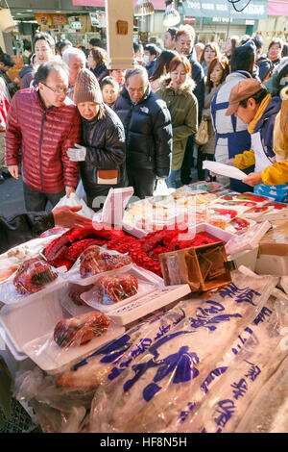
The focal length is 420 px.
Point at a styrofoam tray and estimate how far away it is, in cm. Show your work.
Location: (65, 355)
Edge pixels: (30, 358), (124, 331)
Size in pixels = √((124 − 30)² + (358 − 331)²) = 98 px
True size ≈ 21.2 cm
Depth = focal length × true size / size in pixels = 420 × 21.2 / 98 = 90.9 cm
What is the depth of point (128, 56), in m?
1.539
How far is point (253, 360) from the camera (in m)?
0.941
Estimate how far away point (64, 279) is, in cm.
113.0
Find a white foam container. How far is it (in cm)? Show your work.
Location: (143, 290)
Edge pixels: (88, 305), (159, 277)
Size in pixels = √((159 − 88)² + (305 − 277)²) = 76 px
True size ≈ 20.8 cm
Depth = focal length × true size / size in pixels = 420 × 20.8 / 76 = 114.9 cm
